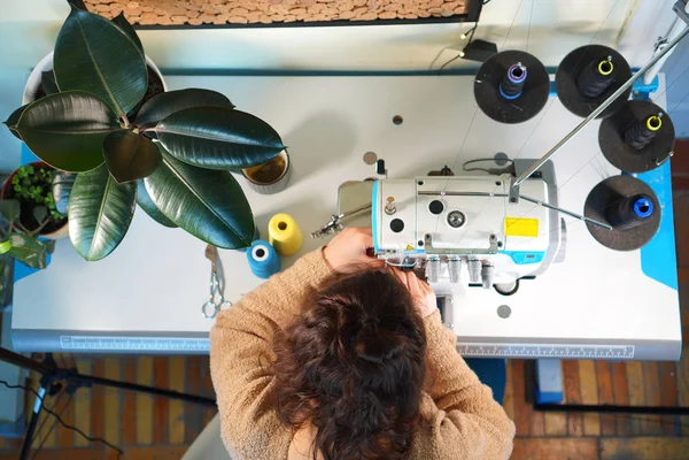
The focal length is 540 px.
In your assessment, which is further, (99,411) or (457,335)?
(99,411)

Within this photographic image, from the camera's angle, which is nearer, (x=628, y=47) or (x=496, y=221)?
(x=496, y=221)

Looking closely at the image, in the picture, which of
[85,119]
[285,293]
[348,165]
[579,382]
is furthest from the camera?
[579,382]

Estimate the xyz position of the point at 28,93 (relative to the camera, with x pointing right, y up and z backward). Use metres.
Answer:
(-0.74, 0.32, -1.27)

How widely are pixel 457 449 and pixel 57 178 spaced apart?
3.21ft

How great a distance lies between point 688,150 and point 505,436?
5.10 feet

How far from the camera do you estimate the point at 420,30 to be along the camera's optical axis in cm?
136

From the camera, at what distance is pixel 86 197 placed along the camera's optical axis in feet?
3.22

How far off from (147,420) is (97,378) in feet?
1.24

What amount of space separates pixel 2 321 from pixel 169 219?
4.36ft

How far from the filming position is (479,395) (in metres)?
1.15

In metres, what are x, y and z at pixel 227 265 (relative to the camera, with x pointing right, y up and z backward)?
(-0.30, -0.09, -1.39)

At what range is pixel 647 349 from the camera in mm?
1339

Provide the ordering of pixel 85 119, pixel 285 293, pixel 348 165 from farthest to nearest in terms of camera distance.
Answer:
pixel 348 165, pixel 285 293, pixel 85 119

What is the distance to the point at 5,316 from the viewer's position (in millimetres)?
1935

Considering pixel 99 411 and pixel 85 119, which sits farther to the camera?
pixel 99 411

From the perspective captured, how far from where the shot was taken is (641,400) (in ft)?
6.56

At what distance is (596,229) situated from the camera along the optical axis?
1227 mm

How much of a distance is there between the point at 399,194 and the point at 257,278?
52cm

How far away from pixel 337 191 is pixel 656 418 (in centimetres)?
151

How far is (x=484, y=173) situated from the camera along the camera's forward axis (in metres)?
1.41

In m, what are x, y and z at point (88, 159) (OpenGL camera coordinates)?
(-0.42, 0.12, -0.89)

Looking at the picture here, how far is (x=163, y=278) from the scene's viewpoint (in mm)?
1390
